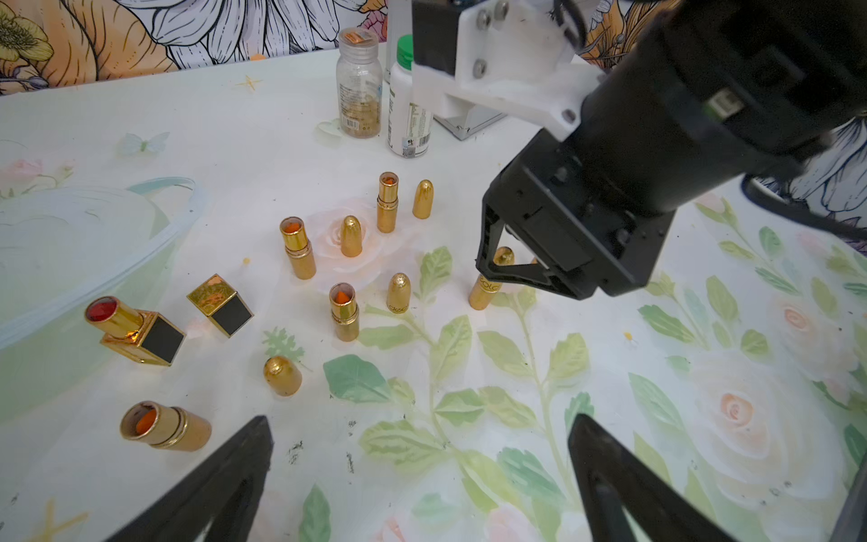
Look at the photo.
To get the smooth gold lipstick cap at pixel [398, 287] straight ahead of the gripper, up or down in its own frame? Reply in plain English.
To aim directly at the smooth gold lipstick cap at pixel [398, 287], the end effector must shift, in its own frame, down.
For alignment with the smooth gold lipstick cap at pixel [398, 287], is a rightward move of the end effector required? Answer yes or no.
No.
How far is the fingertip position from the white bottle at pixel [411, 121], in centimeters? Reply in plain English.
The separation between the fingertips and the white bottle at pixel [411, 121] measures 30.5 cm.
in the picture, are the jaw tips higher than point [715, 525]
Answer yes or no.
Yes.
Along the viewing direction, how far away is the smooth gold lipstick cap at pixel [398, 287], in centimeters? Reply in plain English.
The smooth gold lipstick cap at pixel [398, 287] is at a depth of 23.8 cm.
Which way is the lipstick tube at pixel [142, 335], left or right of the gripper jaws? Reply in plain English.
In this image, the lipstick tube at pixel [142, 335] sits on the gripper's left.
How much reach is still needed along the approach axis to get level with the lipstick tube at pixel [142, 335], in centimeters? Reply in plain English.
The remaining forward travel before the fingers are even with the lipstick tube at pixel [142, 335] is 8.9 cm.
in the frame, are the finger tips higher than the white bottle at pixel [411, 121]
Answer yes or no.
No.
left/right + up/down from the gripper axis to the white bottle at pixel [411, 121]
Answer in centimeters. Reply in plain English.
To center the white bottle at pixel [411, 121] on the tool axis, the gripper moves 1.4 cm left and 6.6 cm up.
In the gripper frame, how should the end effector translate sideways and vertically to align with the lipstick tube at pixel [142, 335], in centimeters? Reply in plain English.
To line the gripper up with the lipstick tube at pixel [142, 335] in its own frame, it should move 17.7 cm left and 3.7 cm down.
